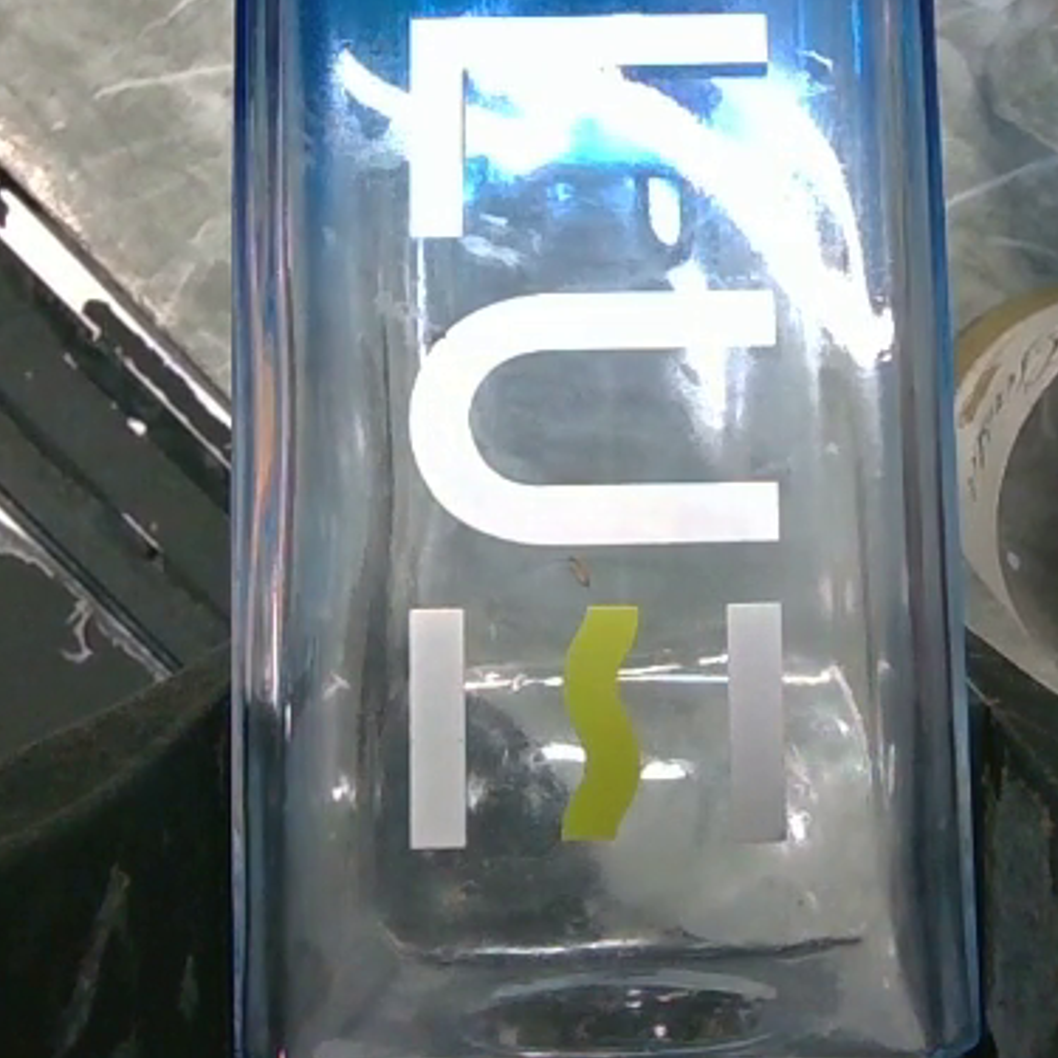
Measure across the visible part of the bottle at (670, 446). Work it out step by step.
True size ≈ 5.6 cm
Endpoints: (239, 453), (947, 442)
Apparent size = √((947 − 239)² + (453 − 442)²) = 708 px
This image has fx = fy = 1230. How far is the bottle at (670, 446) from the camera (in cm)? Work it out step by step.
Distance from the camera = focal length × true size ÷ apparent size = 1230 × 5.6 ÷ 708 = 9.7 cm
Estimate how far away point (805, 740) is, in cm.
9.2
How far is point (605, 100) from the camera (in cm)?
9.8
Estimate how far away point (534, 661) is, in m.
0.093
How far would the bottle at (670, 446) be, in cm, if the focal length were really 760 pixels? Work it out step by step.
Distance from the camera = focal length × true size ÷ apparent size = 760 × 5.6 ÷ 708 = 6.0 cm
